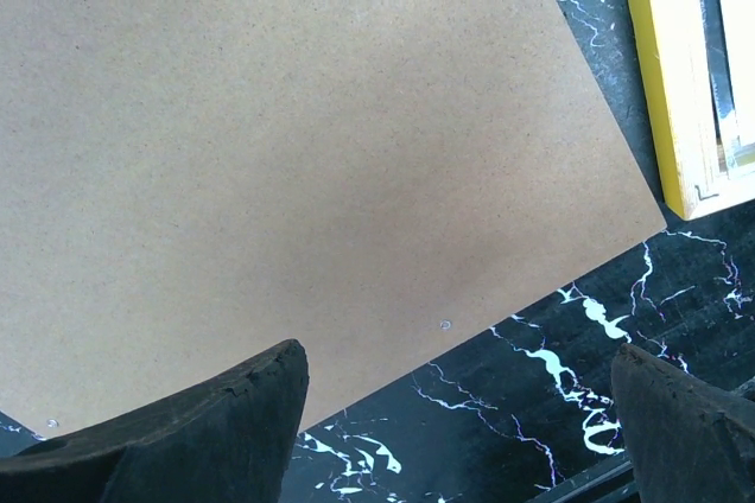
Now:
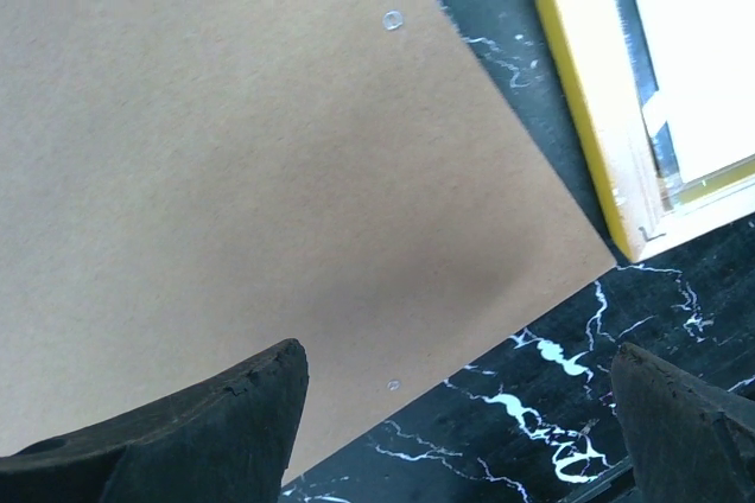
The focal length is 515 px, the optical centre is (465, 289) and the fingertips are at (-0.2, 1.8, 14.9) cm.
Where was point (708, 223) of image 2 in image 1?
out of view
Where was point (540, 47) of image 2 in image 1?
[621, 10]
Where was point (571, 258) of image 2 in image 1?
[626, 215]
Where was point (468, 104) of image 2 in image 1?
[551, 56]
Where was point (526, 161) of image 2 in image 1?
[596, 116]
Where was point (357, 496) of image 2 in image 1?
[393, 440]
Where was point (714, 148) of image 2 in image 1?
out of view
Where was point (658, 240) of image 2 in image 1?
[710, 200]
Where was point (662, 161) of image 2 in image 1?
[723, 123]
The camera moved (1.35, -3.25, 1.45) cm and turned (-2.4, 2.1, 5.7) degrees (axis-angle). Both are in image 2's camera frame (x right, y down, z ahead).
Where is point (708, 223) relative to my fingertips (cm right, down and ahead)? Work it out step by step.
Match in image 1: out of view, so can't triangulate
Depth ~ 17.3 cm
Right of the camera = (x - centre x) * depth / focal length = (708 - 465) * 17.3 / 515 = 8.2 cm
Down from the camera = (y - centre y) * depth / focal length = (223 - 289) * 17.3 / 515 = -2.2 cm
From the fingertips = (right, down, depth) - fingertips = (8.2, -2.2, 17.3) - (-0.2, 1.8, 14.9) = (8.4, -4.0, 2.4) cm
Is that point where the fingertips would close? no
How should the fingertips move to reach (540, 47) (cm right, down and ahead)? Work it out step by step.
Match in image 1: (621, 10)
Lens distortion: small
Corrected for the turn = (621, 10) rotated by (2.4, -2.1, -5.7) degrees = (574, -29)
Disparity in y = -29 - 47 = -76 px
Pixels from centre = -29 - 289 = -318 px
Depth = (focal length * move down - pixels from centre * move ahead) / disparity = (515 * (-3.25) - (-318) * 1.45) / (-76) = (-1673.75 - (-461.1)) / (-76) = -1212.65 / (-76) = 16.0 cm
Right of the camera = (x - centre x) * depth / focal length = (540 - 465) * 16.0 / 515 = 2.3 cm
Down from the camera = (y - centre y) * depth / focal length = (47 - 289) * 16.0 / 515 = -7.5 cm
From the fingertips = (right, down, depth) - fingertips = (2.3, -7.5, 16.0) - (-0.2, 1.8, 14.9) = (2.5, -9.3, 1.1) cm
Is that point where the fingertips would close? no
